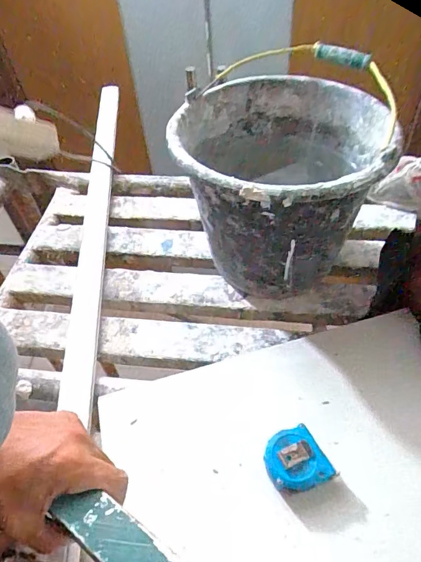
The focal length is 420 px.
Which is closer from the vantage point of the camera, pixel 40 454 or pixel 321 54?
pixel 40 454

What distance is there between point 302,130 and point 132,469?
51.0 centimetres

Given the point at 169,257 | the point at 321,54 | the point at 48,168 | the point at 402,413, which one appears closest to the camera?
the point at 402,413

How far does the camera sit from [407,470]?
44.5 cm

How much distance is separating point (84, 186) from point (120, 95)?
0.329 m

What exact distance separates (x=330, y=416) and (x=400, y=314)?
0.161 meters

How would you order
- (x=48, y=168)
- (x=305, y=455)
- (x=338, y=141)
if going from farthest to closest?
(x=48, y=168), (x=338, y=141), (x=305, y=455)

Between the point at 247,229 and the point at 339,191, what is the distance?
4.87 inches

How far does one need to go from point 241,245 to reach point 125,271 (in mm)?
230

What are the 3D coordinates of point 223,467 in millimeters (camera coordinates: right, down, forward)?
(14, 203, 457)

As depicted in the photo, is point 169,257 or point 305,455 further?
point 169,257

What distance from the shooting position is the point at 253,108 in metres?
0.614

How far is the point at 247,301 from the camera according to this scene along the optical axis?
626 millimetres

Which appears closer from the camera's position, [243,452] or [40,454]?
[40,454]

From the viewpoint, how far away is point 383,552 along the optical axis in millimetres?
399

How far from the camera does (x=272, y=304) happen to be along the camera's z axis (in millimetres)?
621

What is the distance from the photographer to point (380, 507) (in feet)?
1.389

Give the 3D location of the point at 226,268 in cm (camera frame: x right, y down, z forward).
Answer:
(2.3, -1.8, 61.4)

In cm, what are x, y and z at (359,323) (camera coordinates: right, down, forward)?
(19.5, 5.6, 55.0)

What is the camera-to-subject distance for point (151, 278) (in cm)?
67.0

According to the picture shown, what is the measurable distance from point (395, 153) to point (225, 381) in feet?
1.053

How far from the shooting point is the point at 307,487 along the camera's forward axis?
1.395 feet

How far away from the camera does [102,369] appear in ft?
1.906
